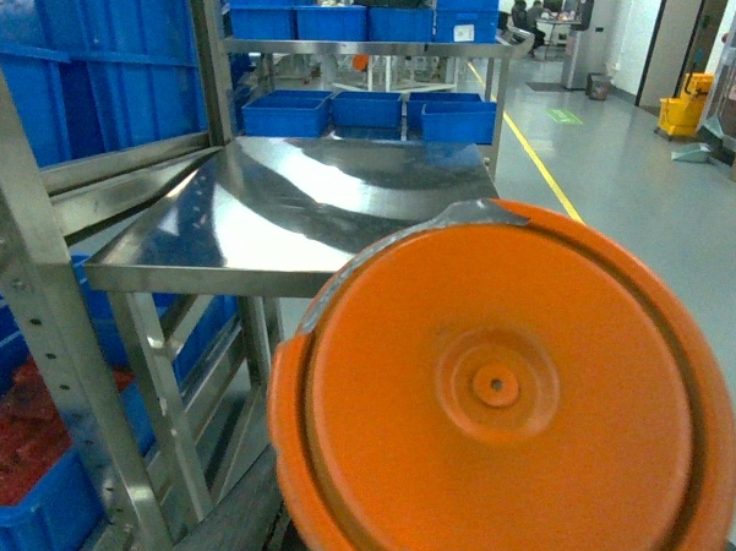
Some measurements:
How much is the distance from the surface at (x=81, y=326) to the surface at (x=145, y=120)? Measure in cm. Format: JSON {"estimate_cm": 46.1}
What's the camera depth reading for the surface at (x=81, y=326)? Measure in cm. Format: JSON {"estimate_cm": 59.5}
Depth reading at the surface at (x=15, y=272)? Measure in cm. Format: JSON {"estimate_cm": 51.9}
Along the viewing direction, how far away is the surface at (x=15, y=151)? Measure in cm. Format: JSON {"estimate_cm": 48.8}
